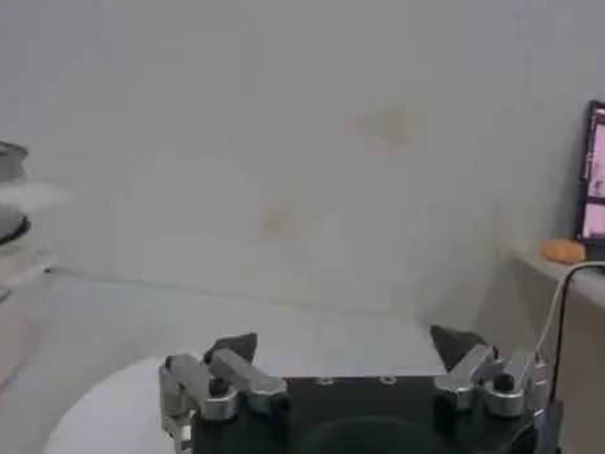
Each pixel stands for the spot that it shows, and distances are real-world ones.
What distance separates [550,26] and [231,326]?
25.39 inches

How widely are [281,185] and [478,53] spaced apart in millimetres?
359

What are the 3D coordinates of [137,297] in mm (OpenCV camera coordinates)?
(-249, 106, 658)

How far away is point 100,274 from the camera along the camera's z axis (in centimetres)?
70.5

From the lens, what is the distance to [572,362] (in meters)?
0.533

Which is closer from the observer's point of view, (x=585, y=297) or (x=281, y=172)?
(x=585, y=297)

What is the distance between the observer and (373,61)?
63.5cm

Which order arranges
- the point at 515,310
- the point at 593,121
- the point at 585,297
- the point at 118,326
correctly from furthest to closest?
the point at 515,310 > the point at 593,121 > the point at 118,326 > the point at 585,297

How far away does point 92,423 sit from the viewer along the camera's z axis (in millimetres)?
356

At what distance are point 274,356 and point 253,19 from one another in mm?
472

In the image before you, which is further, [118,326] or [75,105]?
[75,105]

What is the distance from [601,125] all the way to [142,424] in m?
0.742

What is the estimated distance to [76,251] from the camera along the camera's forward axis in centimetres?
70.0

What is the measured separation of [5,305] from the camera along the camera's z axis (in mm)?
402

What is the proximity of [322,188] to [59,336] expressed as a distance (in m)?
0.405

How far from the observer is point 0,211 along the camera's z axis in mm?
332

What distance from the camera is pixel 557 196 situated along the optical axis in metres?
0.677

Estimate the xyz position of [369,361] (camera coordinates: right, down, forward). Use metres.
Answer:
(0.089, 0.177, 0.557)

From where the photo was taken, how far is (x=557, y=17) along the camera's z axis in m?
0.620

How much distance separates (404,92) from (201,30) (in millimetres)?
313

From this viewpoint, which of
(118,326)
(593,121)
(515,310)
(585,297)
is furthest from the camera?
(515,310)

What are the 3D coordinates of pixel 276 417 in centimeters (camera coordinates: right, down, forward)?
(-0.7, 5.4, 12.1)

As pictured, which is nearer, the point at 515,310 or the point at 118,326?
the point at 118,326
